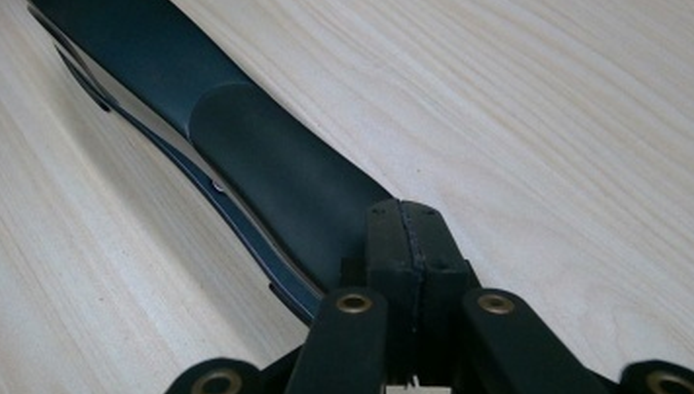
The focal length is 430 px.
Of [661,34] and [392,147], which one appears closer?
[392,147]

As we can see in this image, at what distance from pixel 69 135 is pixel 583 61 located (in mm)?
273

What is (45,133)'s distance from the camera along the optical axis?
221 mm

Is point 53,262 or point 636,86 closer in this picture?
point 53,262

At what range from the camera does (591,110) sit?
214mm

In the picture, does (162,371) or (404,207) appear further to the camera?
(162,371)

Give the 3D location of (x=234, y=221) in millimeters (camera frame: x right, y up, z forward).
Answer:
(-46, -10, 177)

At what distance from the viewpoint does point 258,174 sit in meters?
0.12

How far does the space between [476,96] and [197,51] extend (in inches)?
5.57

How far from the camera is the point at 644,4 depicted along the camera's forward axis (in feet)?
0.79

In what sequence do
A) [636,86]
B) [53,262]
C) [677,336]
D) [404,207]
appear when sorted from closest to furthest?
[404,207] → [677,336] → [53,262] → [636,86]

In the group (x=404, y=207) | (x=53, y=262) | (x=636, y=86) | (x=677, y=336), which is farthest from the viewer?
(x=636, y=86)

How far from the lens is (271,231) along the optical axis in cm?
11.2

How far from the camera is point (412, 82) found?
0.23 meters

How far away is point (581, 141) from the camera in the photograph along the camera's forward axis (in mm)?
207

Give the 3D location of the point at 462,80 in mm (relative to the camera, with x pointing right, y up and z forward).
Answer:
(62, 61, 224)

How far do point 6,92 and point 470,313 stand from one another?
269 mm

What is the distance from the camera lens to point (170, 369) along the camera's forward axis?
17.1 centimetres

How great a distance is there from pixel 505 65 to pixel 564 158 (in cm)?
6.1

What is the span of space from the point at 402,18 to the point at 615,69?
0.12m

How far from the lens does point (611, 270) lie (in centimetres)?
18.0

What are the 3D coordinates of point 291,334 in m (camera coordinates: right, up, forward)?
(-0.023, -0.057, 0.175)

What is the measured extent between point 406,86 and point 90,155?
0.535 feet
